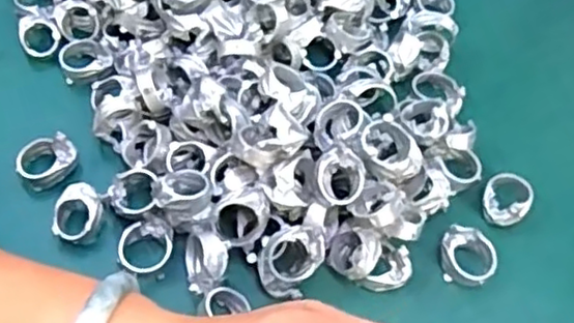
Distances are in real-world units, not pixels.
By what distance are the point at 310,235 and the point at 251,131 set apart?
0.188ft

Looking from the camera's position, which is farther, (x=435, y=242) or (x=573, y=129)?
(x=573, y=129)

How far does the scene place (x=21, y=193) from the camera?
351mm

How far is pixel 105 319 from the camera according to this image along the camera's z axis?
0.795 feet

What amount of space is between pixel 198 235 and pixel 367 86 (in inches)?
5.02

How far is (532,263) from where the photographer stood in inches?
13.97

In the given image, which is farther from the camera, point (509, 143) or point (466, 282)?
point (509, 143)

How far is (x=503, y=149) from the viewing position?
39.0 centimetres

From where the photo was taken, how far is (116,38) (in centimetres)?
39.9

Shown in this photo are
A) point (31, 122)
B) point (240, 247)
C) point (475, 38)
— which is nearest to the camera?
point (240, 247)

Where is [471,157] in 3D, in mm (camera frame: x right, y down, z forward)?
(98, -2, 375)

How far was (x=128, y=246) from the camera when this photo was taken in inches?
13.33

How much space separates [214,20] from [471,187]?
16.4 centimetres

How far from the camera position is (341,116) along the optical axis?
359mm

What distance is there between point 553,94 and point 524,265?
121 millimetres

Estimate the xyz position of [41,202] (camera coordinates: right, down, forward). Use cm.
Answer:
(-12.5, 2.1, 34.9)

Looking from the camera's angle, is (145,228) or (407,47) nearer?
(145,228)

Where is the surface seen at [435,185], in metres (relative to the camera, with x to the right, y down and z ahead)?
(0.075, 0.012, 0.359)

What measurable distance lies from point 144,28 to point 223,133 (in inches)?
3.57

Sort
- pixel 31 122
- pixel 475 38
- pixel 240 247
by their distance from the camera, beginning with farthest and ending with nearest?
pixel 475 38, pixel 31 122, pixel 240 247

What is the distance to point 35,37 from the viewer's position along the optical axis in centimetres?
39.9

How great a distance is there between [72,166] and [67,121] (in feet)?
0.100

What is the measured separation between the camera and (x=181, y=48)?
389 mm
